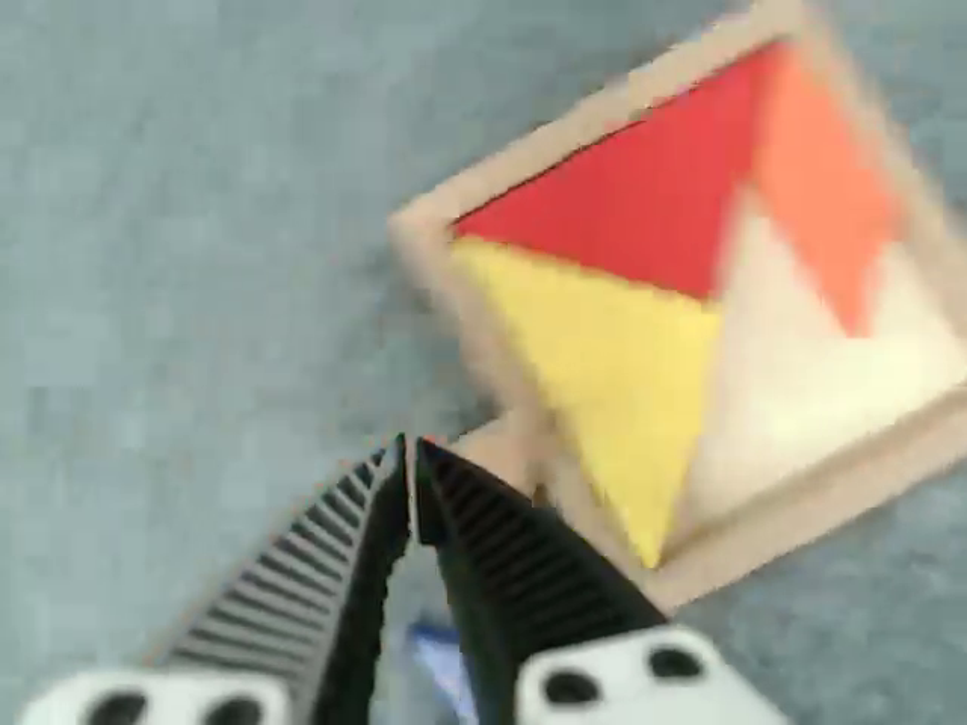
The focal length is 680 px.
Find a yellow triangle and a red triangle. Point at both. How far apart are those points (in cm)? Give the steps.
Yellow triangle: at (615, 351), depth ≈ 16.9 cm
Red triangle: at (632, 207), depth ≈ 17.1 cm
Gap across the image ≈ 3.6 cm
Depth gap = 17.1 - 16.9 = 0.2 cm
Straight-line distance = √(gap across the image² + depth gap²) = √(3.6² + 0.2²) = 3.6 cm
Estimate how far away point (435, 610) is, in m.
0.176
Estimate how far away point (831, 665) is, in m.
0.174
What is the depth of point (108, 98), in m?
0.187
